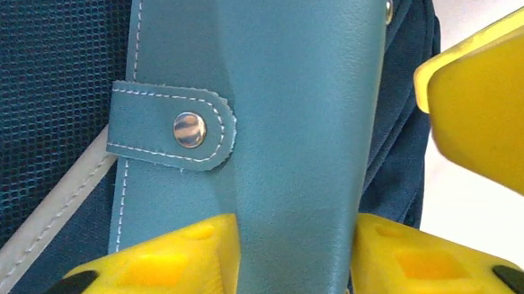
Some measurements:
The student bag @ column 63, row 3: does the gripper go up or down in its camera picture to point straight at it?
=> up
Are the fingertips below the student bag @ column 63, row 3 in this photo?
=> yes
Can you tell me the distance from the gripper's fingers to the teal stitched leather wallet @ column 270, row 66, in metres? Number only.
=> 0.044
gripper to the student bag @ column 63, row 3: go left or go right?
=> left
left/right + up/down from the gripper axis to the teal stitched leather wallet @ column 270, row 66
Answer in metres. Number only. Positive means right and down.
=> [-0.006, -0.042]
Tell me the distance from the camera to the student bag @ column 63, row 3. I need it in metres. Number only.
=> 0.112
